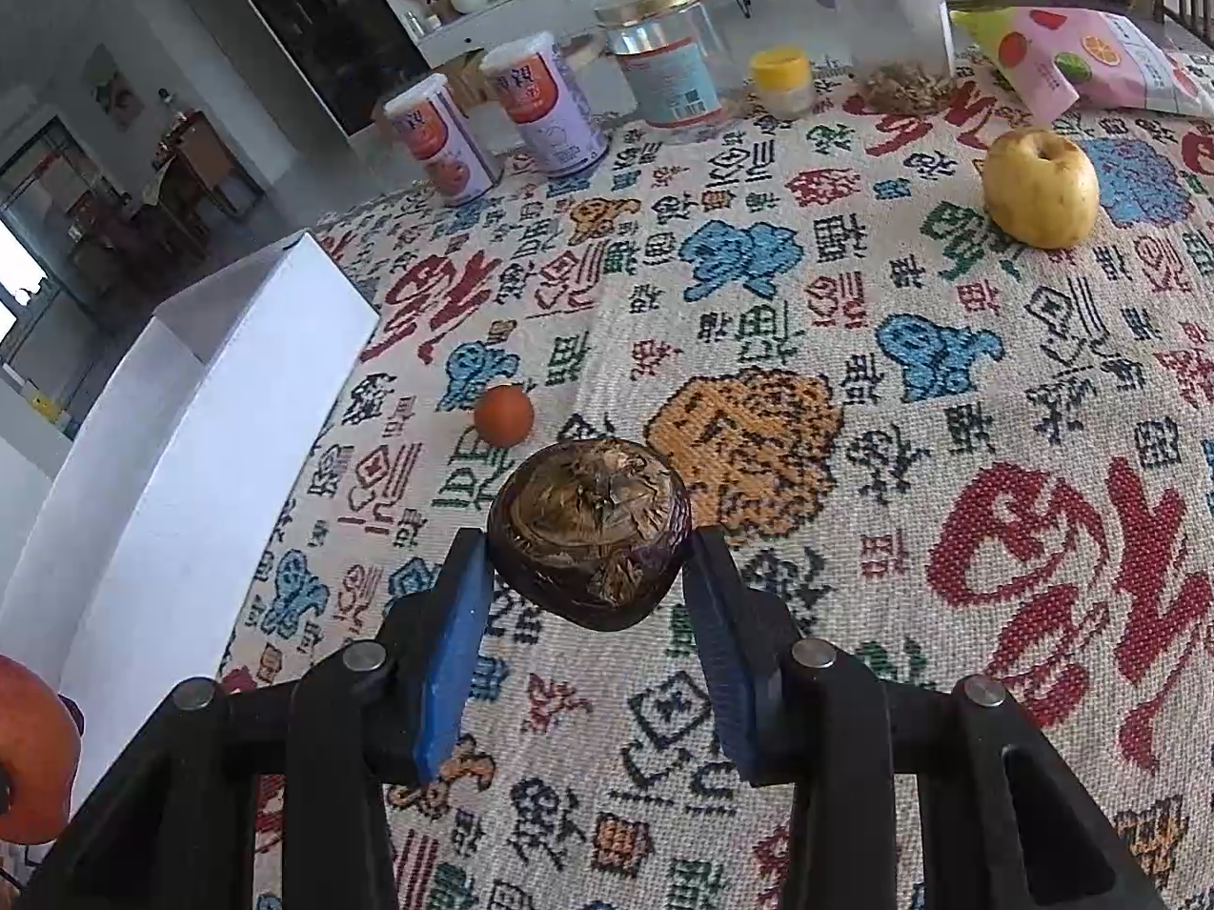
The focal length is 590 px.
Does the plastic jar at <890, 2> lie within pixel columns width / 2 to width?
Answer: yes
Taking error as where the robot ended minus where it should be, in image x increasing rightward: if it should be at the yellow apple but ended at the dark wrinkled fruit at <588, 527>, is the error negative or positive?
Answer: negative
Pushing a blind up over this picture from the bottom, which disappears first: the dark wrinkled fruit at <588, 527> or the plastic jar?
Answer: the dark wrinkled fruit
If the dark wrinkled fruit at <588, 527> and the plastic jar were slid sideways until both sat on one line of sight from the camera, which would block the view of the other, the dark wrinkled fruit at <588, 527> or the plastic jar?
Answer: the dark wrinkled fruit
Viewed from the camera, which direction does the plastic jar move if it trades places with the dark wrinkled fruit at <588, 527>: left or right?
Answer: left
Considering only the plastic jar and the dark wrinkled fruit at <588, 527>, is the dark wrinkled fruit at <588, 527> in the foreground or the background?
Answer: the foreground
